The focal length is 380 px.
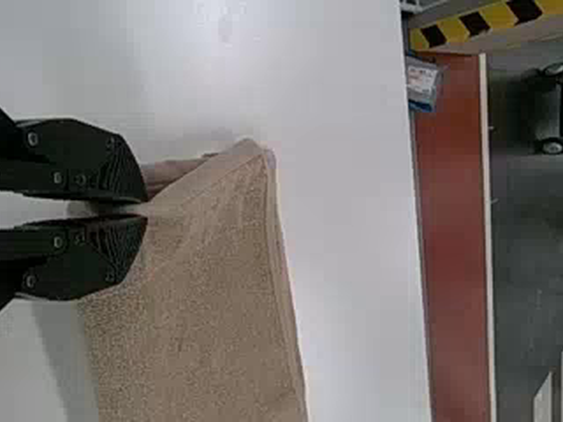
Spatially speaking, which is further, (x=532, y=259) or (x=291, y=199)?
(x=532, y=259)

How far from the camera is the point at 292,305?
339mm

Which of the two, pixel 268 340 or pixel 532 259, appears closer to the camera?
pixel 268 340

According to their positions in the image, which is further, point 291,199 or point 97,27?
point 291,199

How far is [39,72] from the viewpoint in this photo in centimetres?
21.6

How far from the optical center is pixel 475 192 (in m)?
2.609

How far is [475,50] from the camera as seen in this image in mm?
2204

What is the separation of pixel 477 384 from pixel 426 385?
110.00 inches

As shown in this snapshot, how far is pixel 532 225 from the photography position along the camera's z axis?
341.7cm

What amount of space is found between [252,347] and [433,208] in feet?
7.001

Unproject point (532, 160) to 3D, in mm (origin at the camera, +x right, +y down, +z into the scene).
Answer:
(2184, -438, 3333)

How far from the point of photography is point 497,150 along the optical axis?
2802mm

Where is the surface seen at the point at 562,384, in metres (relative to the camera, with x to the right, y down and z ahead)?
(3.141, 1.943, 4.292)

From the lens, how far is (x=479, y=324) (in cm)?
276.5

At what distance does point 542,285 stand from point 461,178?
2070mm

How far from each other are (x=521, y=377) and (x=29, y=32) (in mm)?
4269

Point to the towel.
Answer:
(201,308)

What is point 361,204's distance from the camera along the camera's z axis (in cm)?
40.4
